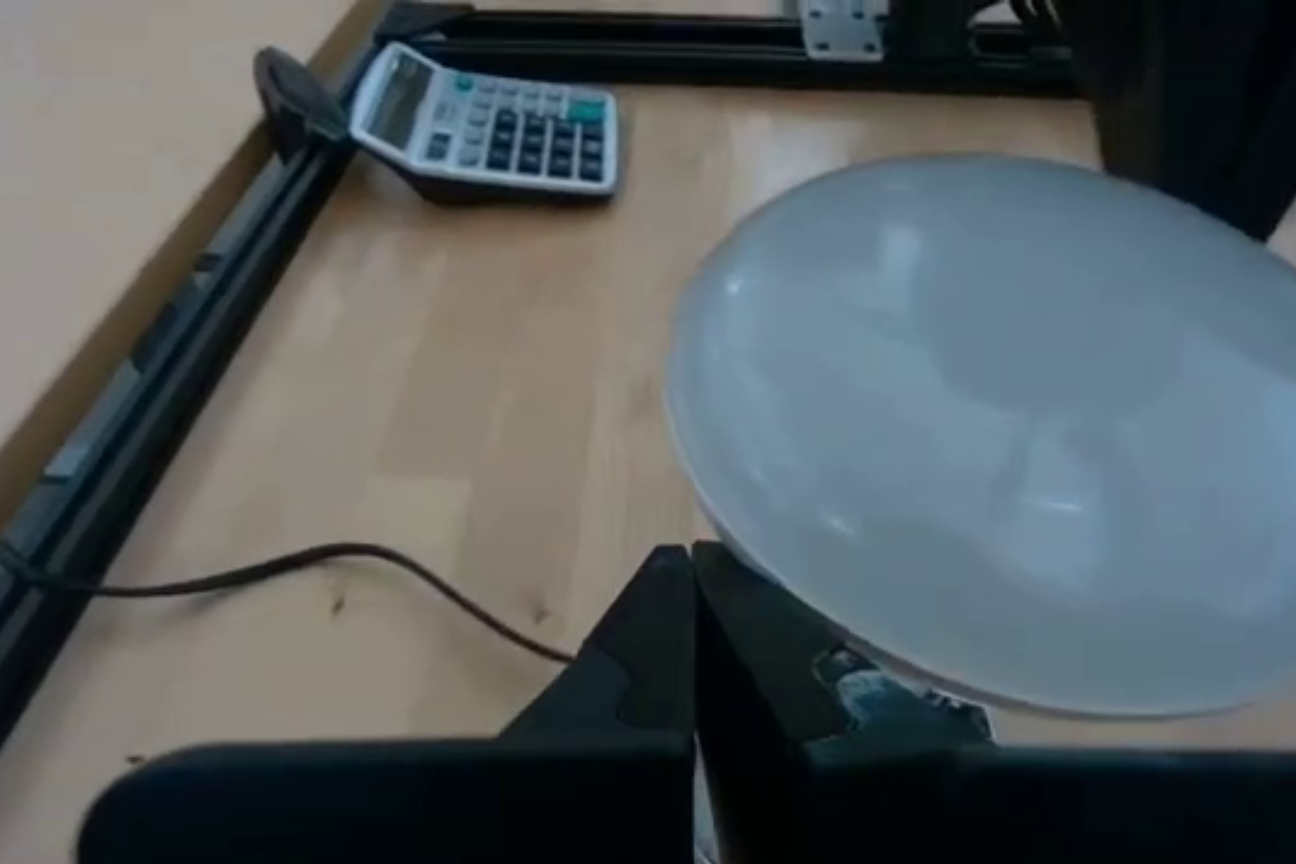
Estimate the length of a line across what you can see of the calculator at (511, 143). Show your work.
Actual span: about 14.4 cm
Edges: (351, 107), (616, 168)
Span in the image = sqrt((616 - 351)^2 + (168 - 107)^2) = 272 px
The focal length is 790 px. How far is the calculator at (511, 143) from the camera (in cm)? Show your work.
Depth = focal length * actual span / span in the image = 790 * 14.4 / 272 = 41.8 cm
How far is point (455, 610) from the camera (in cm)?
27.0
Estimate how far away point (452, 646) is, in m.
0.261
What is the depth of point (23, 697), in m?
0.244
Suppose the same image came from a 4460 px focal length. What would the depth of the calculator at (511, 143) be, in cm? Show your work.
Depth = focal length * actual span / span in the image = 4460 * 14.4 / 272 = 236.1 cm
